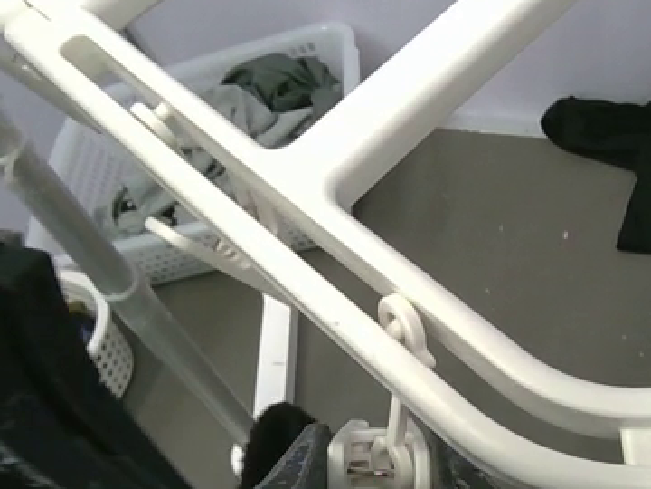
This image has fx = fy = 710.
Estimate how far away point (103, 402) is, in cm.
19.6
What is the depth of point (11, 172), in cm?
31.6
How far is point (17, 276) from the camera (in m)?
0.173
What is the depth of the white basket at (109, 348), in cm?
67.6
